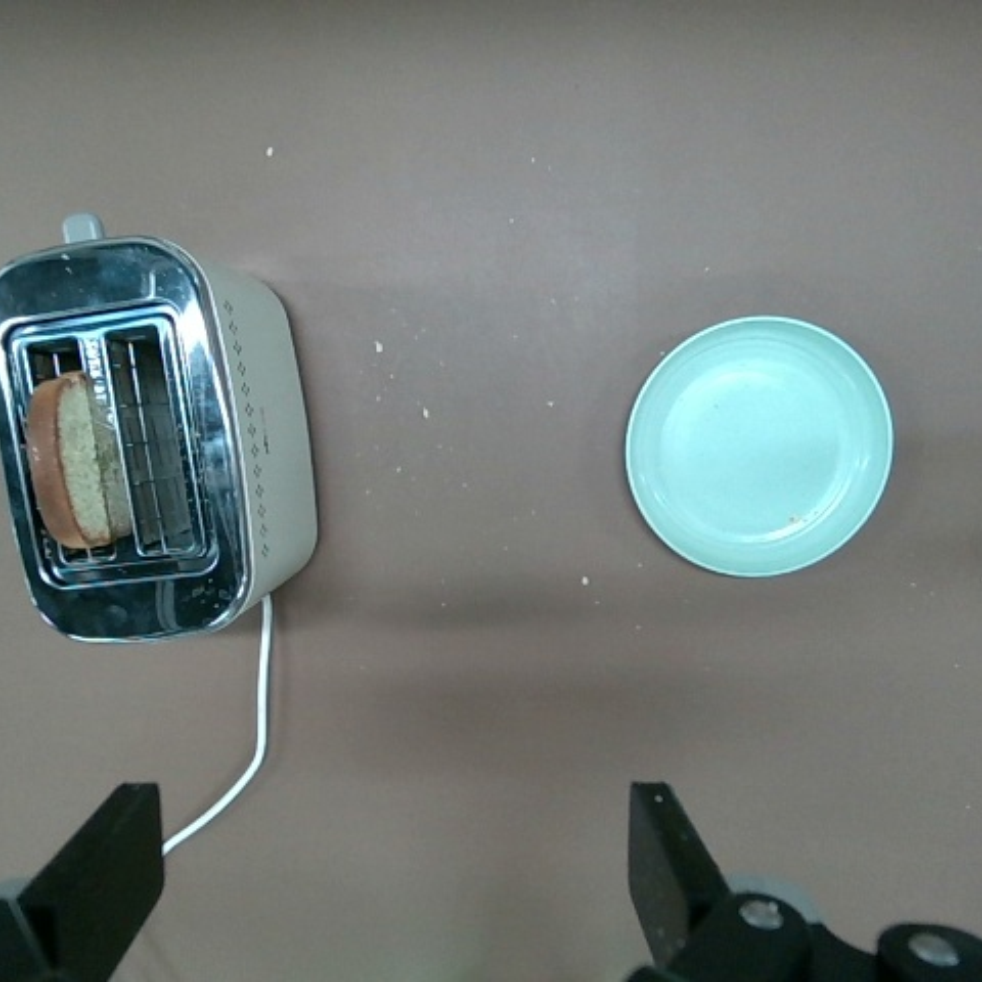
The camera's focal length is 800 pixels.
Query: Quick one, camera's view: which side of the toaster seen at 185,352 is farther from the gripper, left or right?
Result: left
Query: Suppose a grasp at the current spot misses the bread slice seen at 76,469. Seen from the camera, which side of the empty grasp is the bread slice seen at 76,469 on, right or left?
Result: left
